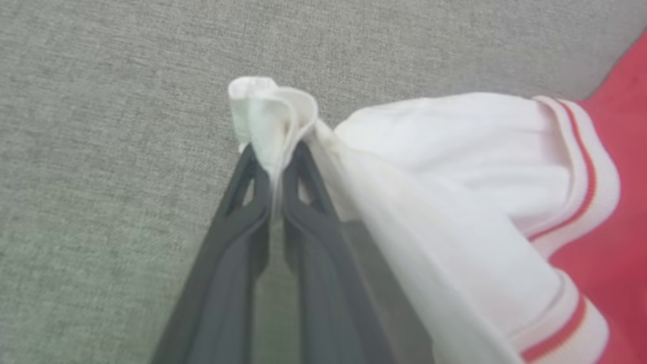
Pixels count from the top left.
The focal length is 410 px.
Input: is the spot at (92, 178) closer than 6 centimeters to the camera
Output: nope
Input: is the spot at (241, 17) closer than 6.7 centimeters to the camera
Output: nope
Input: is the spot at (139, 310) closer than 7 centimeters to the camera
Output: nope
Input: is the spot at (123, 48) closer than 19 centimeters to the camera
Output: yep
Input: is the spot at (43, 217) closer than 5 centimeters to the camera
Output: nope
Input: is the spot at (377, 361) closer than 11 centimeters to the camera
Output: yep
